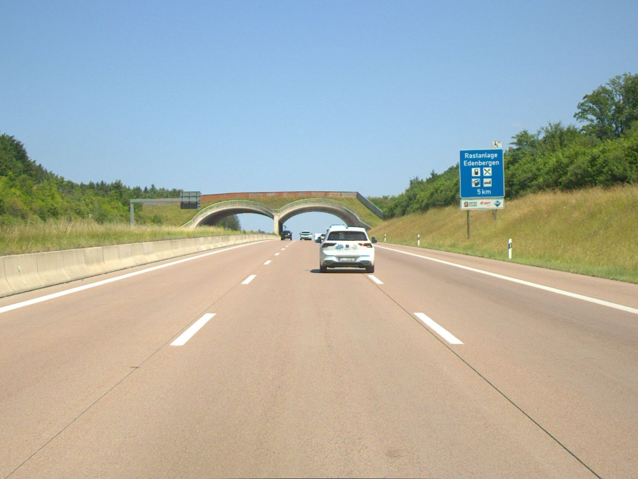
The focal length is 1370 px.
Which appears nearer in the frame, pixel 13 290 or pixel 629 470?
pixel 629 470

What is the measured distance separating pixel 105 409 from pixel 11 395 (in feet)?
4.22

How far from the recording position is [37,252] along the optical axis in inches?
1246

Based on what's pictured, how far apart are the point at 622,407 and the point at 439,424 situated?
1.93 meters

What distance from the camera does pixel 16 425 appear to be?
33.3 feet

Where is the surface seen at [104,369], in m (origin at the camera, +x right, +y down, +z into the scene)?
(-2.22, 1.33, 14.10)

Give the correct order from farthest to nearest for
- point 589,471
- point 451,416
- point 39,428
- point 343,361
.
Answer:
point 343,361, point 451,416, point 39,428, point 589,471

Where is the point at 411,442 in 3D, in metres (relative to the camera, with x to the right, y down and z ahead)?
(0.64, 1.40, 9.46)

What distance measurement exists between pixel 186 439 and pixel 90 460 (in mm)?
1040

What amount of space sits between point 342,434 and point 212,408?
159cm

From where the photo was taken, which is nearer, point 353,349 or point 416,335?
point 353,349

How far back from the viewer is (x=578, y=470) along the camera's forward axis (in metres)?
8.56

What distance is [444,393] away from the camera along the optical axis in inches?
479

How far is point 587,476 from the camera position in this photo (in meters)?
8.24

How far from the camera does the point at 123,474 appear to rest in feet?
27.0

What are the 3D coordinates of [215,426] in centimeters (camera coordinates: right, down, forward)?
(-77, 138, 1019)

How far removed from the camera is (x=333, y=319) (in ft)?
71.1

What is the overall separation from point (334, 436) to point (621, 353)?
7.32 metres

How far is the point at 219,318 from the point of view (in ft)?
70.6

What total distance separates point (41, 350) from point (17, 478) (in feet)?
26.7

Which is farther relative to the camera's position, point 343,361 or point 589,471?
point 343,361

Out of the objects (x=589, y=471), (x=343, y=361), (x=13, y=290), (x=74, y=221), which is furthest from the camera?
(x=74, y=221)

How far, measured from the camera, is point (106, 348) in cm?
1641
